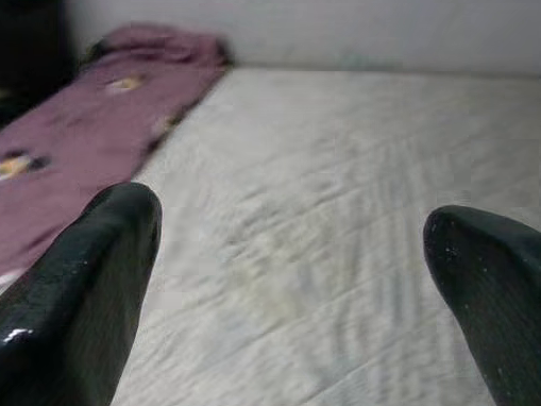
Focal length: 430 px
Question: The spot at (307, 251) or the spot at (320, 352), farther from camera?
a. the spot at (320, 352)
b. the spot at (307, 251)
Answer: b.

Question: Taking depth into account, what's the distance between the spot at (144, 269) and the spot at (539, 299)?
a. 3.7 centimeters
b. 7.3 centimeters
c. 14.4 centimeters
d. 28.4 centimeters
Answer: b.

Question: What is the depth value of the spot at (426, 240)?
a. 44.6 centimeters
b. 5.0 centimeters
c. 21.5 centimeters
d. 10.4 centimeters
Answer: d.

Question: Give me the depth of the spot at (507, 123).
a. 71.9 centimeters
b. 152.3 centimeters
c. 104.6 centimeters
Answer: c.

Question: The spot at (144, 269) nearer to the lens than the spot at (276, 375)?
a. Yes
b. No
Answer: a.

Question: How much distance separates the camera from the spot at (539, 299)?
a. 9.8 centimeters
b. 6.5 centimeters
Answer: b.

Question: If you measured straight from the spot at (320, 352) to the spot at (276, 375) with a ruler, what would you get?
a. 6.2 centimeters
b. 3.9 centimeters
c. 2.4 centimeters
Answer: a.

